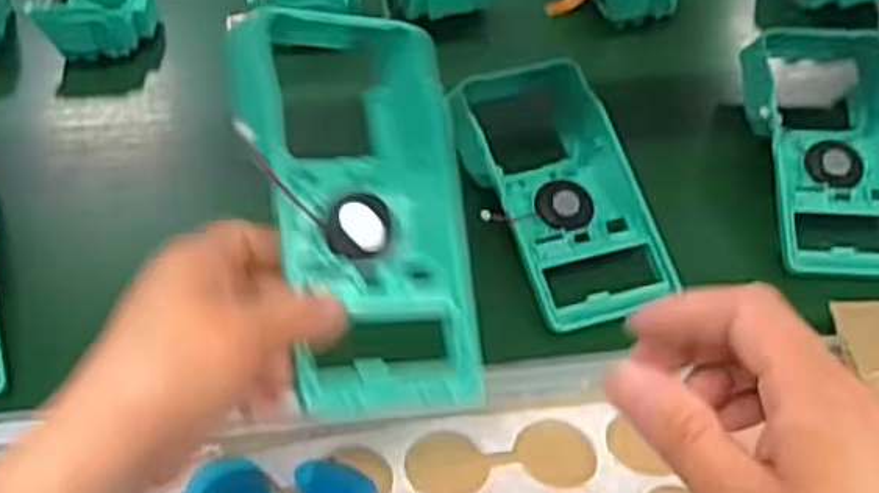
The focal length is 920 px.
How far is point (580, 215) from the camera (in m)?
0.52
